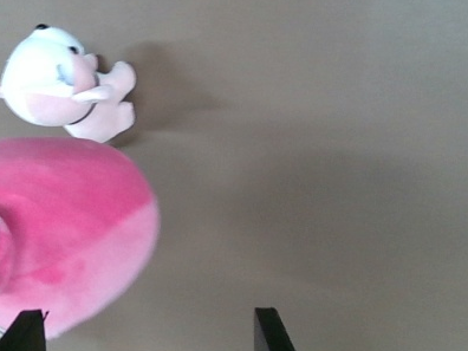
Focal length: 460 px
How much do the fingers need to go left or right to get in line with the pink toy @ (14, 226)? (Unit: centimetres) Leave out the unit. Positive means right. -7.2
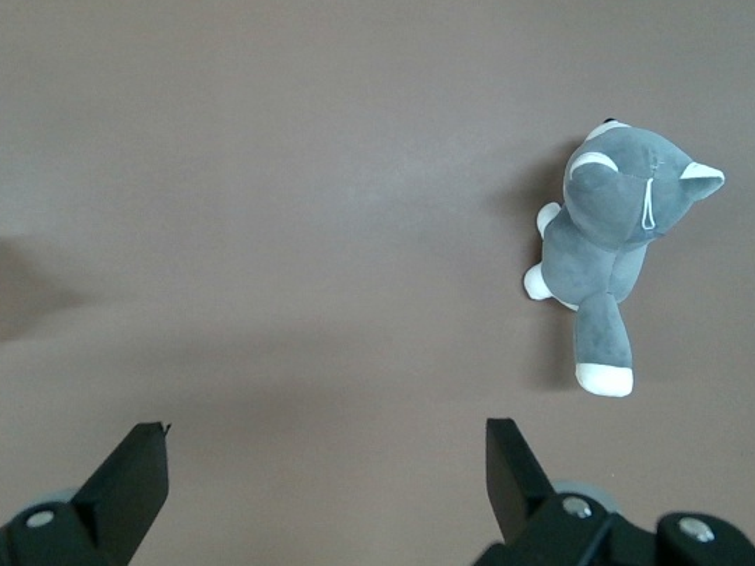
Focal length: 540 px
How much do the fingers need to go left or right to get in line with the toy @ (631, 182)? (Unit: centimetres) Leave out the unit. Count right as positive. +25.4
